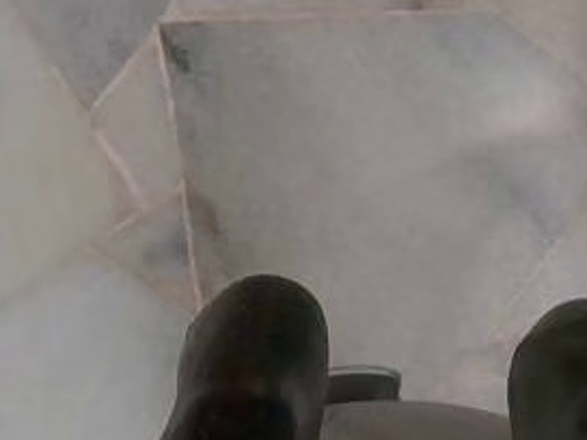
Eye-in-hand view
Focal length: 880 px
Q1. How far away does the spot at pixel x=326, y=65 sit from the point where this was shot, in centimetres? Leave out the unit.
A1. 66.1

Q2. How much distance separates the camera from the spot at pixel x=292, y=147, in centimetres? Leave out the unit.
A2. 65.1

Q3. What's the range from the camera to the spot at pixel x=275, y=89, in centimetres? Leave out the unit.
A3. 65.6

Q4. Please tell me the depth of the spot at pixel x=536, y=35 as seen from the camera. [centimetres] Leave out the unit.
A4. 67.7

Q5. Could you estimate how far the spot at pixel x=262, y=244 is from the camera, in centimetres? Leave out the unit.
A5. 64.0

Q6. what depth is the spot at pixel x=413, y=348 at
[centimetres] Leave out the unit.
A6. 63.9

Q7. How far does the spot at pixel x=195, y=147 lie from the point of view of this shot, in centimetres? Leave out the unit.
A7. 64.6

